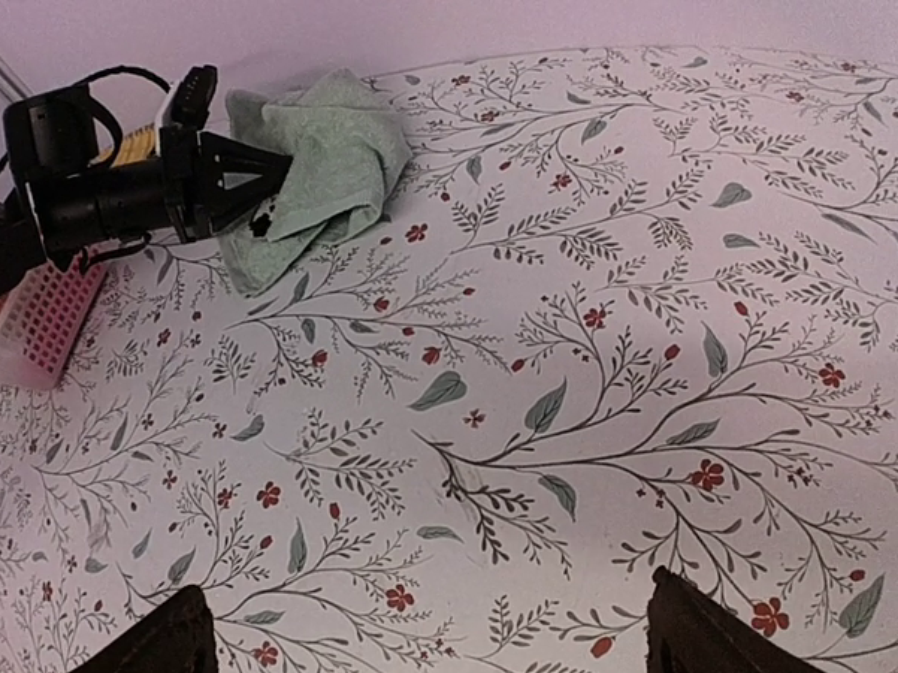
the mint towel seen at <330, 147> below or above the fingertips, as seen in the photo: above
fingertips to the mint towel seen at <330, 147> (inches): left: 2.9, up: 3.0 and forward: 13.4
